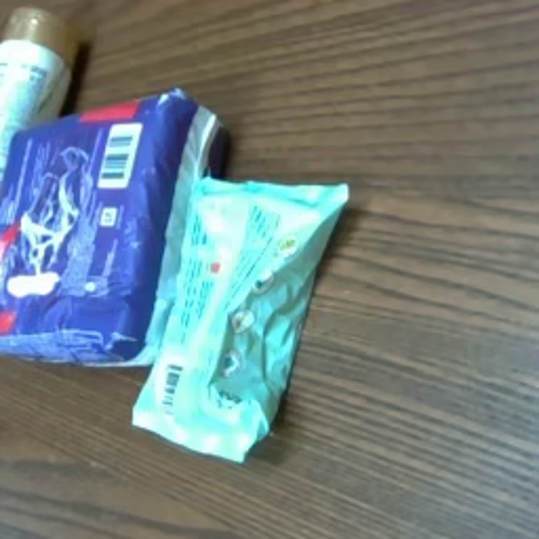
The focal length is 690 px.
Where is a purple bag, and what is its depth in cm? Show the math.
Pixel: (108, 165)
Opposite edges: (67, 362), (128, 103)
Size in pixels = √((128 − 67)² + (362 − 103)²) = 266 px
Actual size ≈ 12.8 cm
Depth = focal length × actual size ÷ size in pixels = 690 × 12.8 ÷ 266 = 33.2 cm
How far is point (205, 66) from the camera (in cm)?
39.1
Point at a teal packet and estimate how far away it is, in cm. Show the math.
Pixel: (262, 224)
Opposite edges: (188, 448), (272, 185)
Size in pixels = √((272 − 188)² + (448 − 185)²) = 276 px
Actual size ≈ 12.2 cm
Depth = focal length × actual size ÷ size in pixels = 690 × 12.2 ÷ 276 = 30.5 cm
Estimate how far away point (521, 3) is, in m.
0.29
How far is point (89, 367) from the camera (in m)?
0.38
